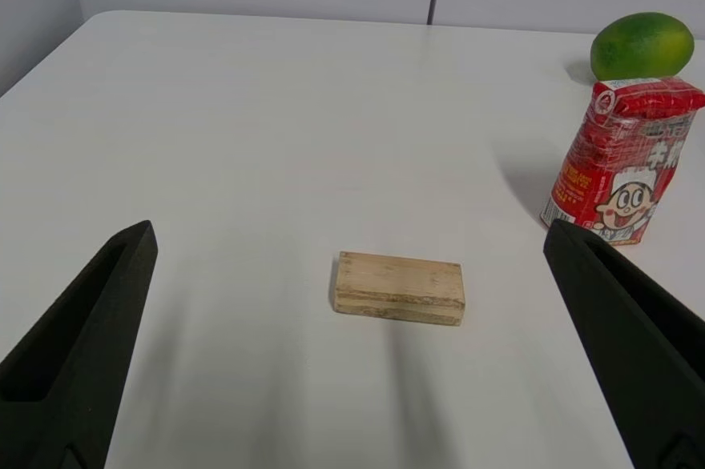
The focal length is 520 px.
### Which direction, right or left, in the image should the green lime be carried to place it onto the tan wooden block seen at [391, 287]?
left

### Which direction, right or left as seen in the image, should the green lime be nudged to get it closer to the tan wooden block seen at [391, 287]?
left

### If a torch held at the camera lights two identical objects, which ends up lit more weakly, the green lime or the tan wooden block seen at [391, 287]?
the green lime

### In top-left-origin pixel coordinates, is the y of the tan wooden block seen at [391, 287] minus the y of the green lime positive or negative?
positive

